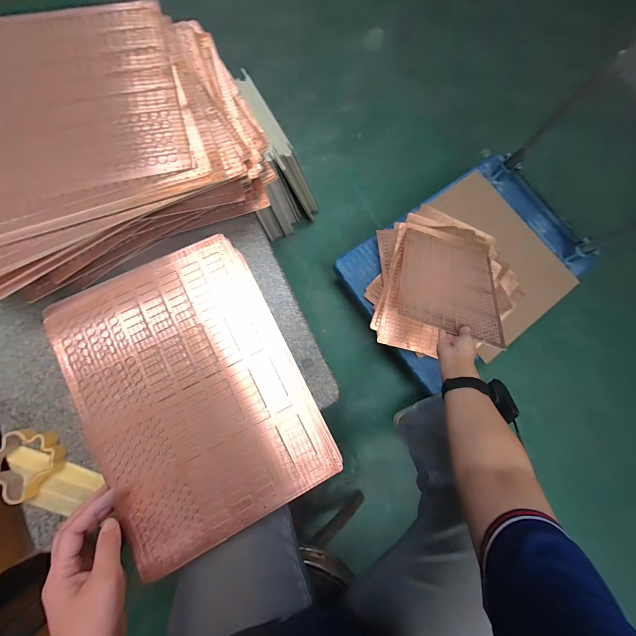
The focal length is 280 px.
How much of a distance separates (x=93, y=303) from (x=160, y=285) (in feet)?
0.285

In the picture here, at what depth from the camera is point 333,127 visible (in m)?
1.029

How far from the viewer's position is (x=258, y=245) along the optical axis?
0.425m

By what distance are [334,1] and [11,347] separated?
1873 millimetres

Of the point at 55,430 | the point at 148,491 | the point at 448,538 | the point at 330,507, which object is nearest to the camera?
the point at 148,491

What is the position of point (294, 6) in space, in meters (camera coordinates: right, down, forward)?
(-0.112, -1.512, 1.366)

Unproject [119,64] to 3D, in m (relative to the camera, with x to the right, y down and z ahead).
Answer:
(-0.240, -0.307, 0.340)

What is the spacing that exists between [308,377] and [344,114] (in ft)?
3.425

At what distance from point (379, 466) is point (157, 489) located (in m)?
0.697

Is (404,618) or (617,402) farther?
(617,402)

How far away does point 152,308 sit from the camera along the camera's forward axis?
1.198 feet

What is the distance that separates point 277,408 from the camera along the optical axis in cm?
35.9

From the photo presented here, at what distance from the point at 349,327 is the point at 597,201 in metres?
0.855

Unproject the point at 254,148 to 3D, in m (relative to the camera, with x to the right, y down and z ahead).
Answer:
(-0.087, -0.234, 0.387)

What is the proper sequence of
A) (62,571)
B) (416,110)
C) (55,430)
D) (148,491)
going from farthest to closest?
(416,110), (55,430), (148,491), (62,571)

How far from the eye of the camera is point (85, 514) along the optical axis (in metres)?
0.286

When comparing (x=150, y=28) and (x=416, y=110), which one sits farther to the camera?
(x=416, y=110)

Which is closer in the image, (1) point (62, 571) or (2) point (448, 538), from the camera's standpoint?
(1) point (62, 571)

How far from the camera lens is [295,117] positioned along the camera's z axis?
1030mm

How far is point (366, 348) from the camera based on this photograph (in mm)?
936

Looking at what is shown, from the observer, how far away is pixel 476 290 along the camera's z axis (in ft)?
2.239

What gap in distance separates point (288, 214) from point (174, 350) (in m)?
0.676

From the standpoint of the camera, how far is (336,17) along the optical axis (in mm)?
1368
